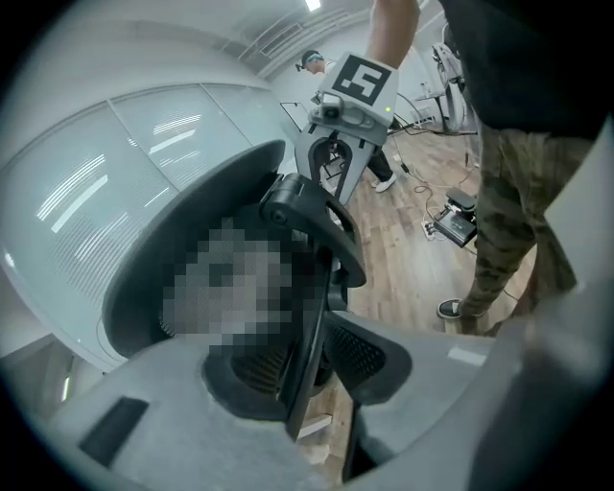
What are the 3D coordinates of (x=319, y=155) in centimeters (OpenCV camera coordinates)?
(1.8, -12.8, 19.0)

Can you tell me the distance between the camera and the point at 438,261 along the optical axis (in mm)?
772

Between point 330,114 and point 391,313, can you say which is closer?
point 330,114

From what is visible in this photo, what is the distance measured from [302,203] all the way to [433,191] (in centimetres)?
168.7

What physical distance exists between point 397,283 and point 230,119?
2202 mm

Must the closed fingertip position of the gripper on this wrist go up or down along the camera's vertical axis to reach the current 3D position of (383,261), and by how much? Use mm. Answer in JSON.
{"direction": "down", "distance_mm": 82}

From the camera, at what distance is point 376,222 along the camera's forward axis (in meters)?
1.332

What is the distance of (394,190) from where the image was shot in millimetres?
1464

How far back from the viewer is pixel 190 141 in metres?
0.816

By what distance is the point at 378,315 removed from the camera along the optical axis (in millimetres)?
815

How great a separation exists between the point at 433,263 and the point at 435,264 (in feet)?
0.050

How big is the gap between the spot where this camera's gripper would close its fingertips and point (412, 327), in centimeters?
90.7

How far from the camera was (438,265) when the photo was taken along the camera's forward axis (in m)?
0.759

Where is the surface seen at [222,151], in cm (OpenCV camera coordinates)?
(-76.5, -82.9, 106.4)

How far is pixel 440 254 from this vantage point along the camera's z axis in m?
0.786

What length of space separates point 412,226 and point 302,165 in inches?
49.27

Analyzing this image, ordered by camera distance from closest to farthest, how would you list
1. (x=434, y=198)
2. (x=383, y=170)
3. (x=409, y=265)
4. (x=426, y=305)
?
(x=426, y=305) → (x=409, y=265) → (x=434, y=198) → (x=383, y=170)

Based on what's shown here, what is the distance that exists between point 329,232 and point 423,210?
56.89 inches

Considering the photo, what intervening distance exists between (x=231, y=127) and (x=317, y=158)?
171.0cm

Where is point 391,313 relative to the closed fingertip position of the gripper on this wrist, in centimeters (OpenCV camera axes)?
(51.7, 37.7, 66.4)

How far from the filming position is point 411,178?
141.5 cm

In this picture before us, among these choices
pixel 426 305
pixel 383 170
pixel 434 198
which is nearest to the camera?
pixel 426 305

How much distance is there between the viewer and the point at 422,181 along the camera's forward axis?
50.24 inches

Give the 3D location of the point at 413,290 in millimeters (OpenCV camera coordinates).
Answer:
(674, 296, 781)

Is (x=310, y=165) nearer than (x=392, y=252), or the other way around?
(x=310, y=165)

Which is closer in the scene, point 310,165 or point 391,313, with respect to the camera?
point 310,165
